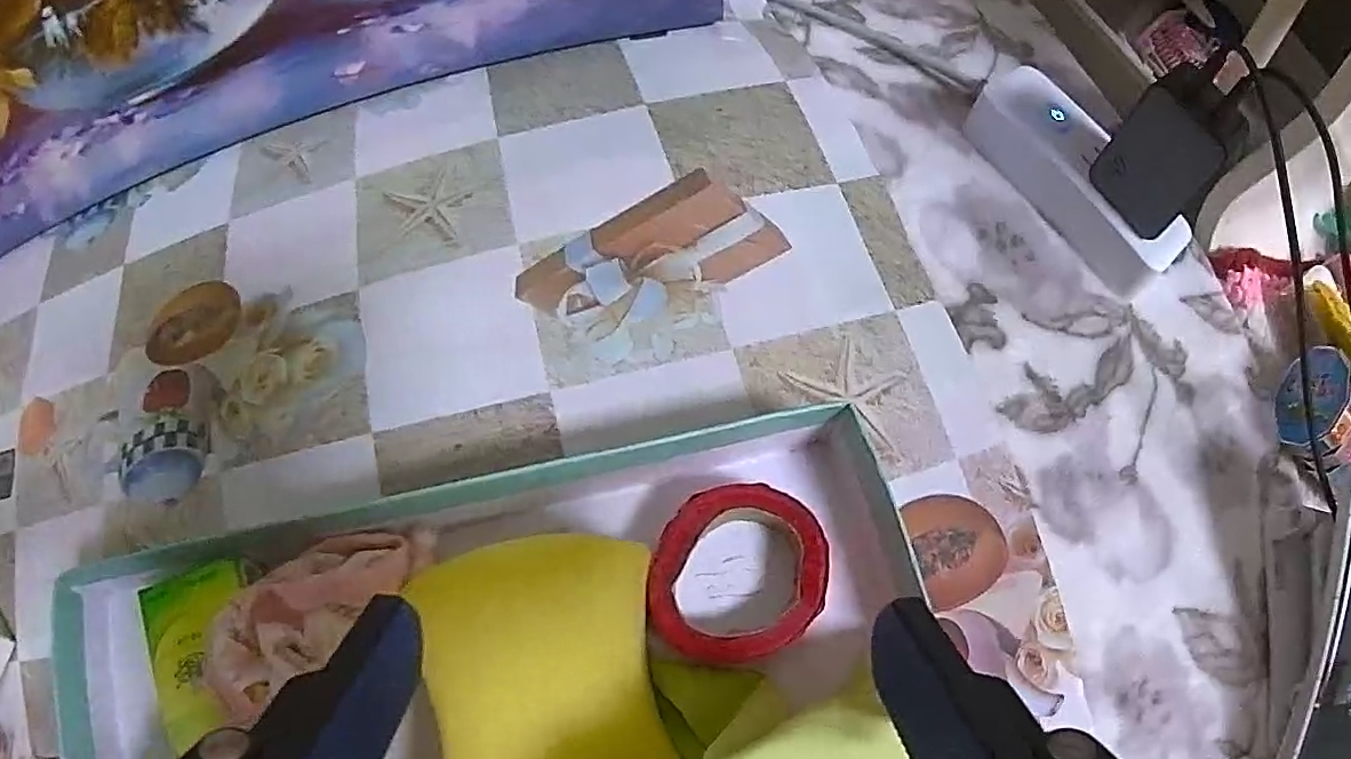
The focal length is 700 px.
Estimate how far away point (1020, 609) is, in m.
0.211
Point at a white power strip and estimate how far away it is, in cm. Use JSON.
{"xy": [1024, 126], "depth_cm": 25.8}
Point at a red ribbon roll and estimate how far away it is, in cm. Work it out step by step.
Pixel: (764, 503)
Edges: (738, 484), (738, 664)
Size in pixels = 664 − 484 = 180 px
Physical size ≈ 5.5 cm
Depth = focal length × physical size ÷ size in pixels = 700 × 5.5 ÷ 180 = 21.4 cm
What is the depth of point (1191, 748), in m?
0.185
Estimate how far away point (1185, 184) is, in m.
0.201
